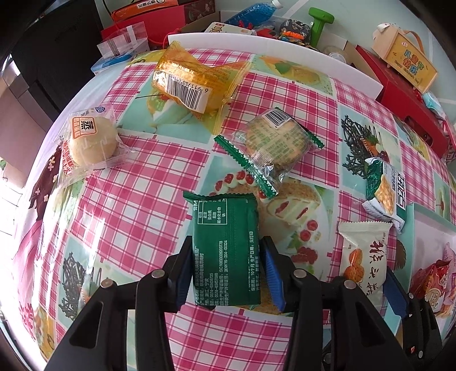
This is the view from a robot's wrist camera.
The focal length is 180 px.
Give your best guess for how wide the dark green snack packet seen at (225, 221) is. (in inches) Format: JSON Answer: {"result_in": 1.6}
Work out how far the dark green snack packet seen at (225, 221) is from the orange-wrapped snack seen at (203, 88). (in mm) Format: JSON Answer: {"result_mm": 106}
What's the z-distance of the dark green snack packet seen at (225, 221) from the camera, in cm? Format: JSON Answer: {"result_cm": 10.9}
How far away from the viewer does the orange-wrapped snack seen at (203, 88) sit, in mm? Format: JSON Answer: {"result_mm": 123}
